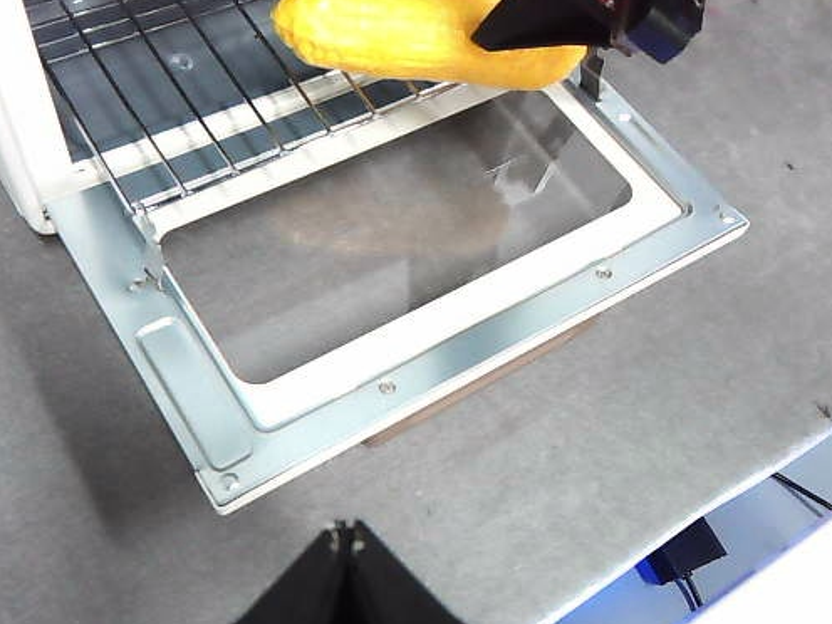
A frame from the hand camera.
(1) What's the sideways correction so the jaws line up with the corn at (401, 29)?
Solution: Best guess: 0.9 inches right.
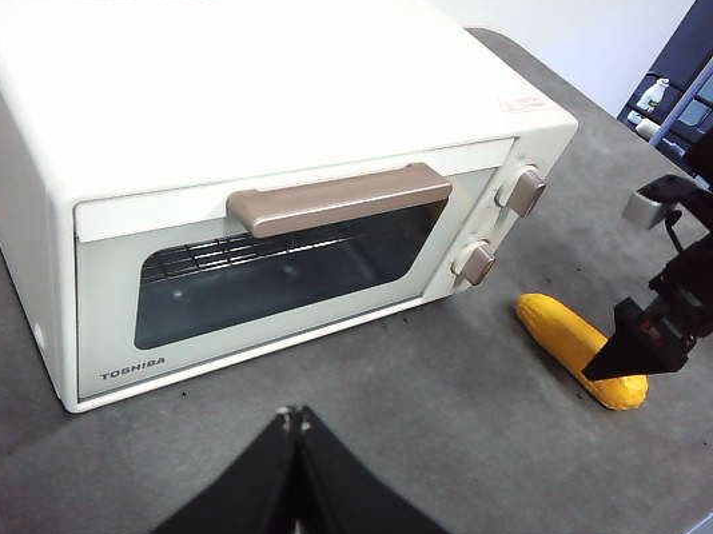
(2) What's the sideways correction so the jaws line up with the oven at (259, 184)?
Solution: Best guess: 0.8 inches left.
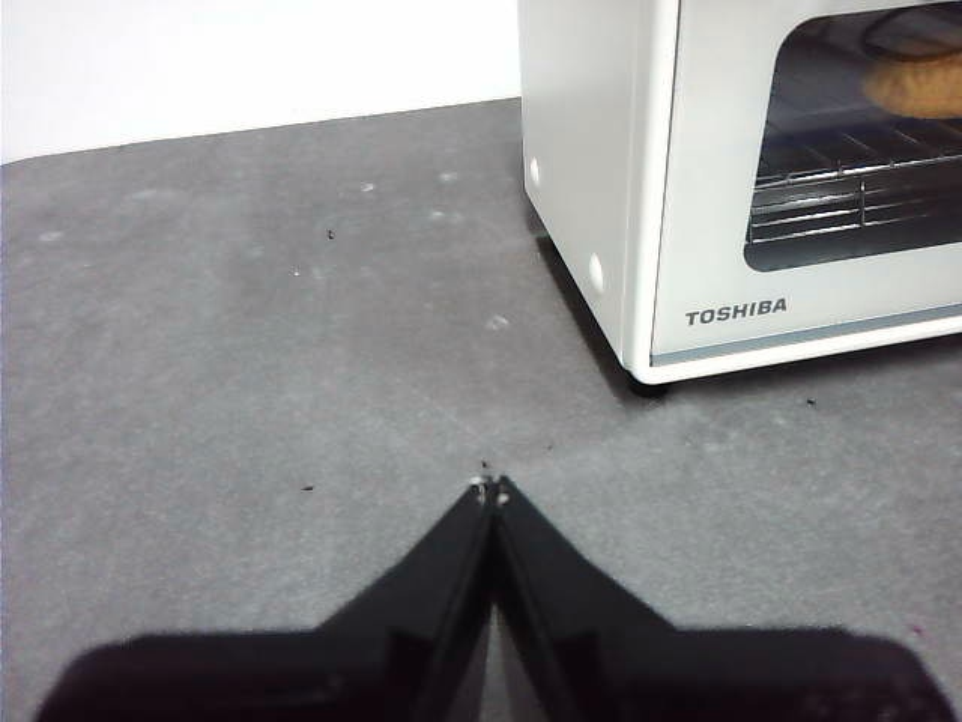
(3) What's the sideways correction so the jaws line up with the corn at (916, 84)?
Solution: Best guess: 6.0 inches right.
